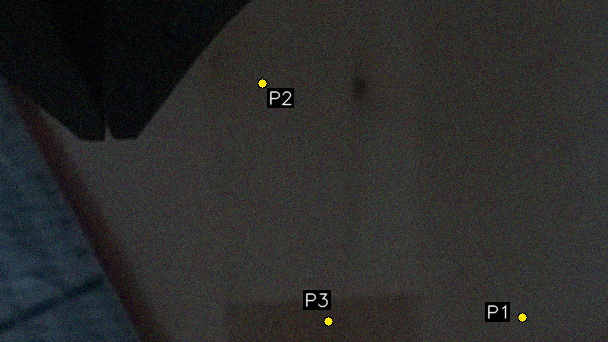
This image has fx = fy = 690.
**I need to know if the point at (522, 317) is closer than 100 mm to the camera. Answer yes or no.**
no

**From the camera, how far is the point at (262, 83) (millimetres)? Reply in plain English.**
Along the camera's viewing axis, the point at (262, 83) is 154 mm out.

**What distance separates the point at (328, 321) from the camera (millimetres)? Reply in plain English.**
In camera coordinates, the point at (328, 321) has a depth of 165 mm.

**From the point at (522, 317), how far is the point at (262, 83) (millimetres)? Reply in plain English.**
The estimated distance from the point at (262, 83) to the point at (522, 317) is 84 mm.

